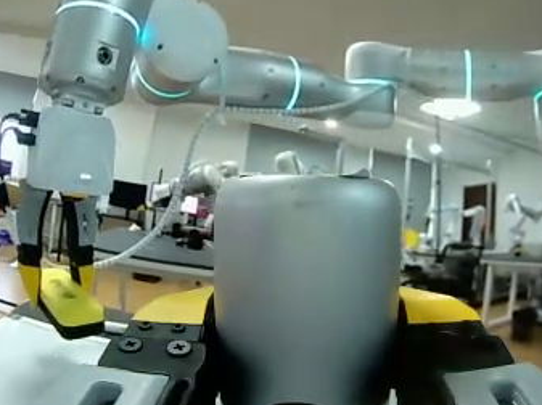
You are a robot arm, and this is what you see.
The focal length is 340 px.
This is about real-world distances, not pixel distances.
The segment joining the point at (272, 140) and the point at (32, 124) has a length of 4.72m.
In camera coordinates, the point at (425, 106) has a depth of 3.99m.
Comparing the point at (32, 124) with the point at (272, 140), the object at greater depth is the point at (272, 140).
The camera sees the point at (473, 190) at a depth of 5.11m.
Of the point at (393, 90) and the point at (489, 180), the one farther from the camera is the point at (489, 180).
